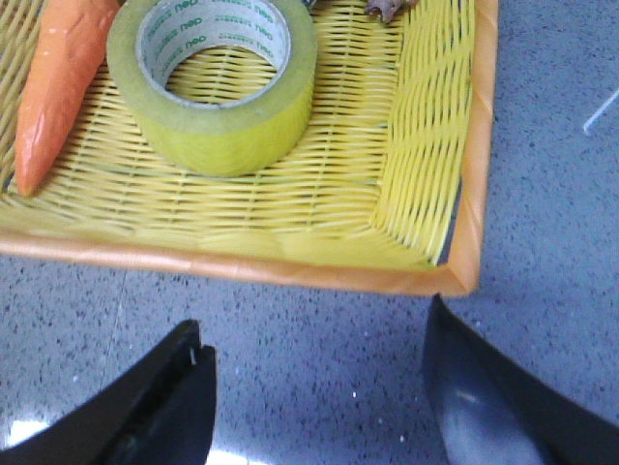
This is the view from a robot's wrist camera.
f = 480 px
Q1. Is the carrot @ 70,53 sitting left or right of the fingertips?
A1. left

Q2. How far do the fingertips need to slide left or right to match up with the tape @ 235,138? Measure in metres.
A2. 0.04 m left

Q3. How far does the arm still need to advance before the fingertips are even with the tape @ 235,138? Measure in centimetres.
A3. 15 cm

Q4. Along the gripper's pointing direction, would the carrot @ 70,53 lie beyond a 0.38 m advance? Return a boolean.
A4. false

